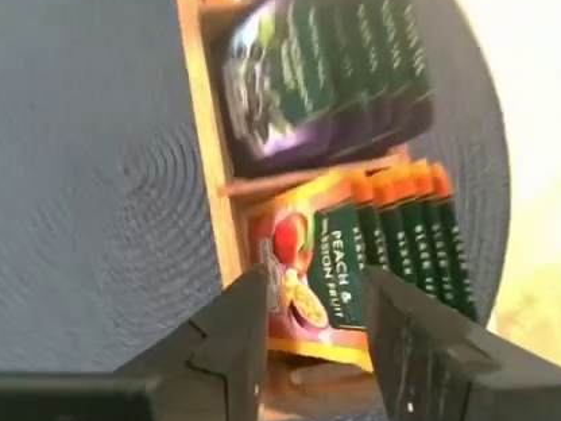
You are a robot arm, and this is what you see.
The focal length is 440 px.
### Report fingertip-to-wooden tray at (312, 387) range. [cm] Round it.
approx. 6 cm

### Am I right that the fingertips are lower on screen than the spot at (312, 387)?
no

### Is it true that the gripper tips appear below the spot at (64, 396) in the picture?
no

